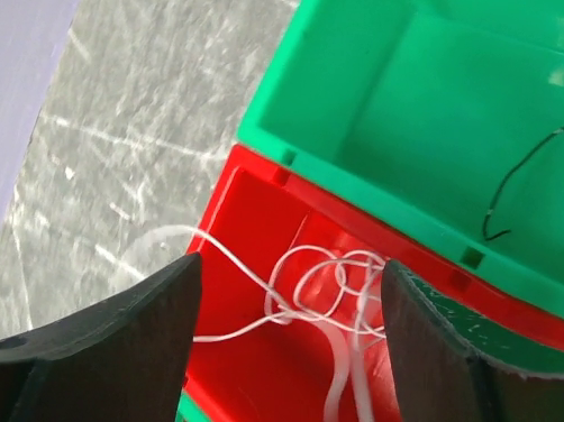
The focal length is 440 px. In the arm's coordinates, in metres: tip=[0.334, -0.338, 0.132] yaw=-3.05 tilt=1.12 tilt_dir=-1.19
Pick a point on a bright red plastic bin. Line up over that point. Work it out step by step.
Bright red plastic bin: pixel (261, 382)
Where the gripper would land: (401, 274)
Gap right in the image ≈ -0.060 m
Gap up in the image ≈ -0.056 m
Image right, in the arm's axes = (cos(yaw), sin(yaw)) = (cos(-3.05), sin(-3.05)) = (-0.996, -0.091)
Image up, in the arm's axes = (-sin(yaw), cos(yaw)) = (0.091, -0.996)
Move = gap right × image right + gap up × image up = -0.060 × (-0.996, -0.091) + (-0.056) × (0.091, -0.996) = (0.055, 0.061) m
Goal = tip + move = (0.334, -0.338) + (0.055, 0.061) = (0.389, -0.277) m
Distance to move = √(0.055² + 0.061²) = 0.082 m
Lined up before the move (within 0.02 m)? 0.082 ≥ 0.02, so no
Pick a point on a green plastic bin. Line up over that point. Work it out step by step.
Green plastic bin: pixel (430, 58)
Where the gripper would land: (401, 274)
Gap right in the image ≈ 0.023 m
Gap up in the image ≈ 0.121 m
Image right, in the arm's axes = (cos(yaw), sin(yaw)) = (cos(-3.05), sin(-3.05)) = (-0.996, -0.091)
Image up, in the arm's axes = (-sin(yaw), cos(yaw)) = (0.091, -0.996)
Move = gap right × image right + gap up × image up = 0.023 × (-0.996, -0.091) + 0.121 × (0.091, -0.996) = (-0.012, -0.123) m
Goal = tip + move = (0.334, -0.338) + (-0.012, -0.123) = (0.322, -0.461) m
Distance to move = √((-0.012)² + (-0.123)²) = 0.124 m
Lined up before the move (within 0.02 m)? 0.124 ≥ 0.02, so no
